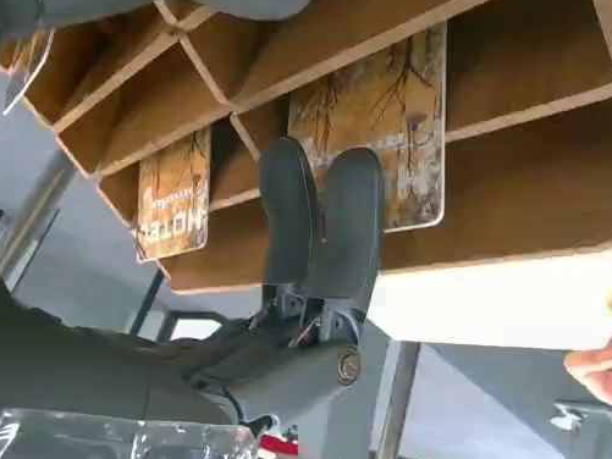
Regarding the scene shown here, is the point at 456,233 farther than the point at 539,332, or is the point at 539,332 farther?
the point at 539,332

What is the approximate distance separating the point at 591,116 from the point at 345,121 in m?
0.066

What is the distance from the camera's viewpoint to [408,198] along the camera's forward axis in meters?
0.132

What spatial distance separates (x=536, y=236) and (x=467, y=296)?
369 millimetres

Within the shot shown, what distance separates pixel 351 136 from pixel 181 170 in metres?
0.081

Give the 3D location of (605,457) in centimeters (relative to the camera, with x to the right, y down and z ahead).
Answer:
(169.6, 129.1, 288.0)

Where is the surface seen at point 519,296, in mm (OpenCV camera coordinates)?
(186, 58, 453)

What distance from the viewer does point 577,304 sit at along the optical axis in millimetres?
434

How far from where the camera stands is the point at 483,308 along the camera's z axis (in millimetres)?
495

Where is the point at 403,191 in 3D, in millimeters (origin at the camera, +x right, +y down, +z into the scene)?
(25, -10, 133)

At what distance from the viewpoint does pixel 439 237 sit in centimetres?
15.1

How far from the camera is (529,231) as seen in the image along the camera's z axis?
0.437ft

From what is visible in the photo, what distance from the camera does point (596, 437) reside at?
2.984 meters

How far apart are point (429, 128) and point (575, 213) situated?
41 mm

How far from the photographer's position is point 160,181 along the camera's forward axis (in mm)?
215

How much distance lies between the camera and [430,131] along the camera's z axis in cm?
13.3

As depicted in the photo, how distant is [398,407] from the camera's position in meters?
1.885

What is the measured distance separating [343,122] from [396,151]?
0.023 metres

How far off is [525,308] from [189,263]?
1.150 ft
